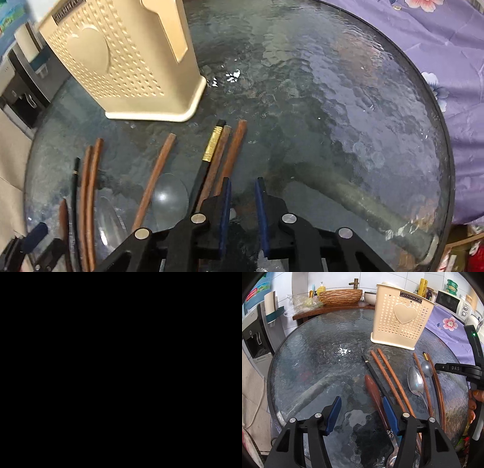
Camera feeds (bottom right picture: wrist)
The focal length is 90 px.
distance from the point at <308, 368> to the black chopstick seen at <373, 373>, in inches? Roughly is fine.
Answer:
Best guess: 5 inches.
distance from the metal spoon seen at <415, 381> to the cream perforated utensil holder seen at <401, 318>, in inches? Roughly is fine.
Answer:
Best guess: 6 inches.
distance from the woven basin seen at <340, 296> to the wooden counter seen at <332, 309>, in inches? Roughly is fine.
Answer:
Best guess: 5 inches.
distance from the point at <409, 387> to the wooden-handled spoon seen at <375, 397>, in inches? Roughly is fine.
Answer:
Best guess: 3 inches.
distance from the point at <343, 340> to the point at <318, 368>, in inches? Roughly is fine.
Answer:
Best guess: 4 inches.
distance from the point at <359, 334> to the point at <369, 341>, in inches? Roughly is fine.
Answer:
Best guess: 2 inches.
